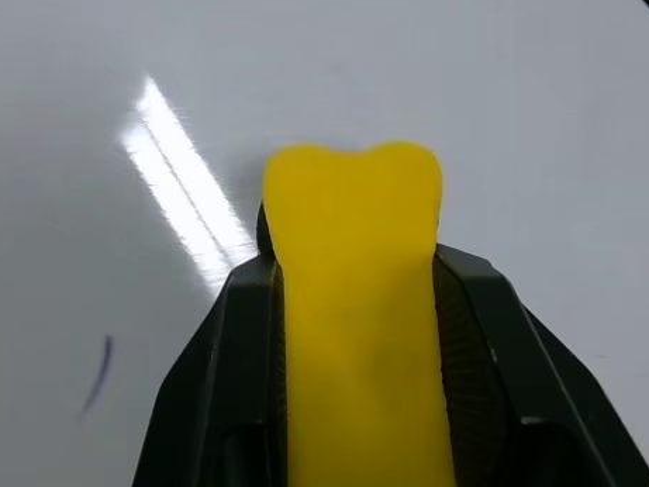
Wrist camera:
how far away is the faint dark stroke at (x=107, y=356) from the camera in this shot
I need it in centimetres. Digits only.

10.2

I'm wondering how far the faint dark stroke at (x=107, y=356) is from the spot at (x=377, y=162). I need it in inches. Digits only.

2.4

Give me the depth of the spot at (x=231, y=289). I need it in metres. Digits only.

0.081

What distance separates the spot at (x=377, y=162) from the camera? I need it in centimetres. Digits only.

10.1

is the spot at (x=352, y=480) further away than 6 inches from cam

no

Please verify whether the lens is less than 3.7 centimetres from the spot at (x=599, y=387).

no

